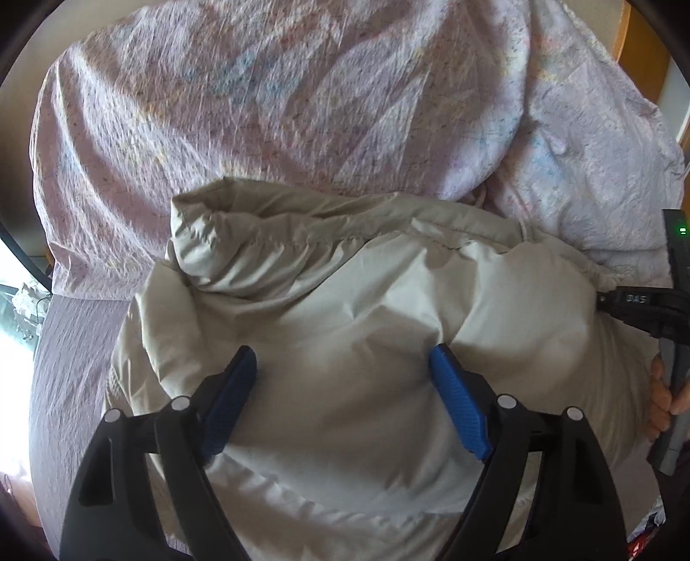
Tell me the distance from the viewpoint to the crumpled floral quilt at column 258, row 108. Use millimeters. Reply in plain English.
The depth is 142 millimeters.

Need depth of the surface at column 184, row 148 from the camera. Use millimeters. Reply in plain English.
I'd estimate 146 millimeters.

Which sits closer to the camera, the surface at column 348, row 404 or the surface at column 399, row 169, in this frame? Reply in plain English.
Going with the surface at column 348, row 404.

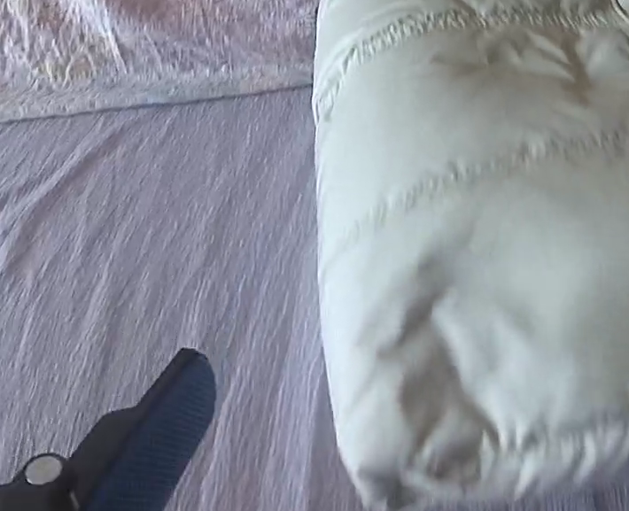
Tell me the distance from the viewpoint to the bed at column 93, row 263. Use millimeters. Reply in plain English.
The depth is 305 millimeters.

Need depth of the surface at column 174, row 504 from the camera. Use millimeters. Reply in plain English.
I'd estimate 225 millimeters.

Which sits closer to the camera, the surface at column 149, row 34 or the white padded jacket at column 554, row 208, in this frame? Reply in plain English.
Going with the white padded jacket at column 554, row 208.

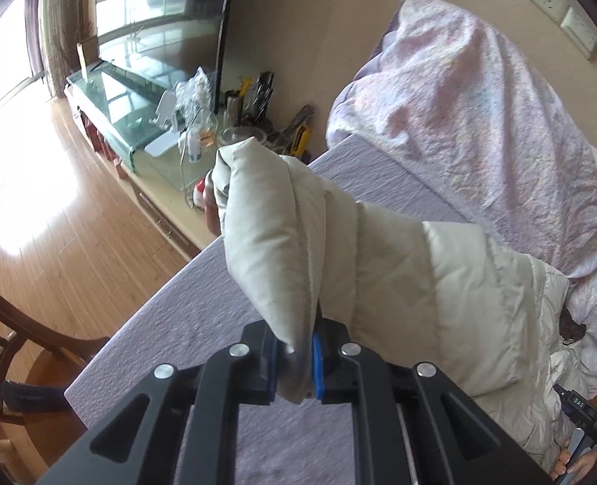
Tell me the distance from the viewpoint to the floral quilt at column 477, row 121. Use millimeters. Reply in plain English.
The depth is 259 millimeters.

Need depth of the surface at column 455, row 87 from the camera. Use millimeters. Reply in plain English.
I'd estimate 252 millimeters.

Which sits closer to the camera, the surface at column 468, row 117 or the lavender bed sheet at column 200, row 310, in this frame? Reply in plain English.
Going with the lavender bed sheet at column 200, row 310.

